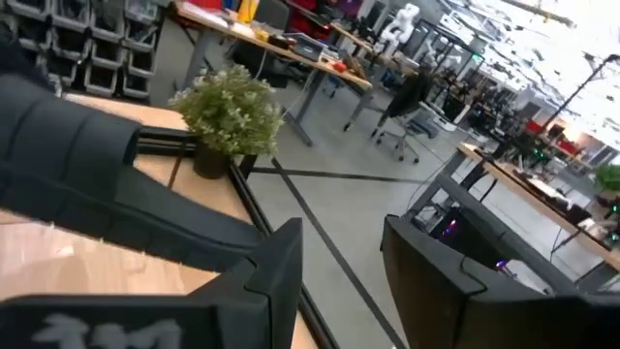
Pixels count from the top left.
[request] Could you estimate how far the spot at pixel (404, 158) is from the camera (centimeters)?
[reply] It's about 416.9 cm away.
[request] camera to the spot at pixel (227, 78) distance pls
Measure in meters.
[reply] It's about 0.524 m away.
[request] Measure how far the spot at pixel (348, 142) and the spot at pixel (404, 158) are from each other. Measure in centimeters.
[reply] It comes to 96.0 cm.
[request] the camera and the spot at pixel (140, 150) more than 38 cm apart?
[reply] Yep
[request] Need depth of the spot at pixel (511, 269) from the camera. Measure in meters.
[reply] Roughly 2.214 m.
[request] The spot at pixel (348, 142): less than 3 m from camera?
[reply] Nope
